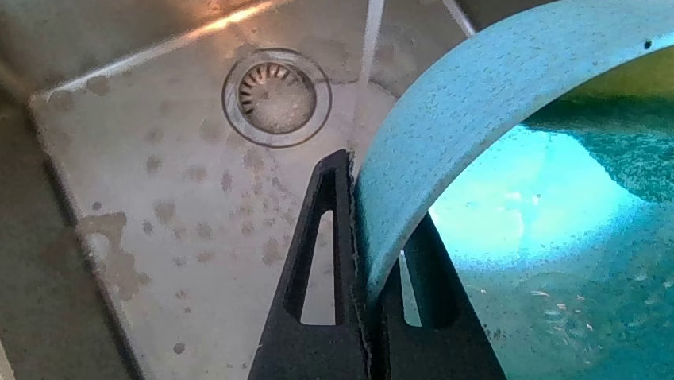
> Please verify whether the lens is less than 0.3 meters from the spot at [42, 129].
no
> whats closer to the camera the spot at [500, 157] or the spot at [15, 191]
spot at [500, 157]
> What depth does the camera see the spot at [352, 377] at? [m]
0.077
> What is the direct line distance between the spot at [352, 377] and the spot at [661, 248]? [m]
0.114
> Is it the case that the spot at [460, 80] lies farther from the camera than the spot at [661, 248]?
no
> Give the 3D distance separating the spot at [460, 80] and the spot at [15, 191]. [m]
0.387
